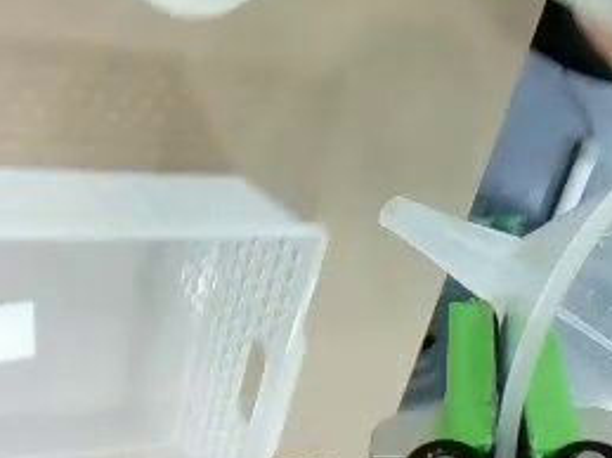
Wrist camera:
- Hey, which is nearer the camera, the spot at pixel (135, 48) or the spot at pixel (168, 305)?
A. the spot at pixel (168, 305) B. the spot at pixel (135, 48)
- B
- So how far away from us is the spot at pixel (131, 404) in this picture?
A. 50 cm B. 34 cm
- A
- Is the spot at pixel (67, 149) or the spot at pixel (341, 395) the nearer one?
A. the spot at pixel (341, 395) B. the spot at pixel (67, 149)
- B
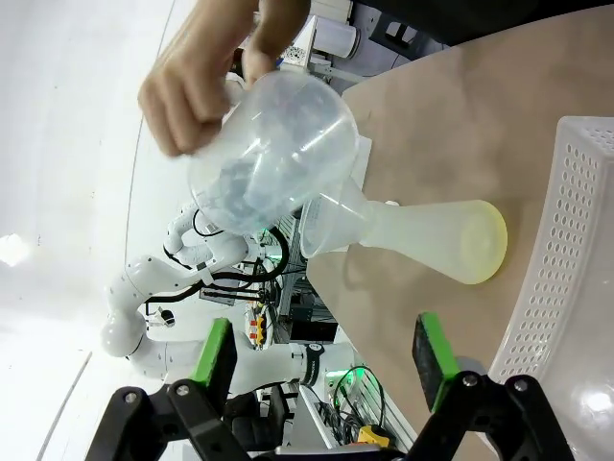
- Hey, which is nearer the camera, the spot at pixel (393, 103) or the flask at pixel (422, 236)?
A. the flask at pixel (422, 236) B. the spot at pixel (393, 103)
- A
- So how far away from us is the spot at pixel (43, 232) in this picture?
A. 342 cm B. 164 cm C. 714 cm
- A
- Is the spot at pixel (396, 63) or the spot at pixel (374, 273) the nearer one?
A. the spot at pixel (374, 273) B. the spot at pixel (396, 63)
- A
